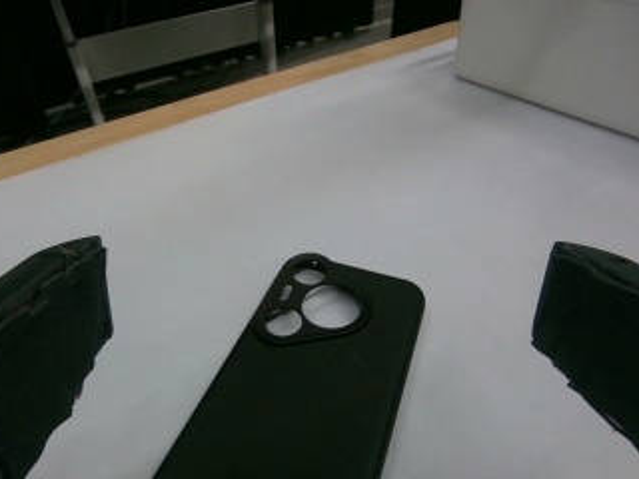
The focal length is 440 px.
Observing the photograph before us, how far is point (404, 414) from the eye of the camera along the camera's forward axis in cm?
18.6

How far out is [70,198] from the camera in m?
0.304

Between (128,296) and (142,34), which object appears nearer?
(128,296)

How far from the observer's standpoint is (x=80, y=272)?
0.074 meters

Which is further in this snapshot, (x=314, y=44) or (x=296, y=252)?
(x=314, y=44)

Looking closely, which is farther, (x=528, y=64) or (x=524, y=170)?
(x=528, y=64)

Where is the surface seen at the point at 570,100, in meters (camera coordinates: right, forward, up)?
(0.207, 0.378, 0.116)

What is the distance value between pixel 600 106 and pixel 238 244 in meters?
0.309

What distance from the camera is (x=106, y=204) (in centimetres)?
29.9

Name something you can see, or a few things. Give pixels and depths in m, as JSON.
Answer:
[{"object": "black phone case", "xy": [310, 390], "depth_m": 0.182}, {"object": "white box", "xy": [588, 70], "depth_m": 0.358}]

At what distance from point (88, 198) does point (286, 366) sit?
0.210m

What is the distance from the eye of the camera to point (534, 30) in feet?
1.229

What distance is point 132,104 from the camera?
6.242 feet

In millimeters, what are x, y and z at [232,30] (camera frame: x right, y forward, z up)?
(-353, 1723, 843)

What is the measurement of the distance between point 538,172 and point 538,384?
0.591 ft

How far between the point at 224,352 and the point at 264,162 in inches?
6.92

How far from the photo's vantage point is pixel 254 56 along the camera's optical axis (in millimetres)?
2240

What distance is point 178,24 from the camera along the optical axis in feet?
5.179
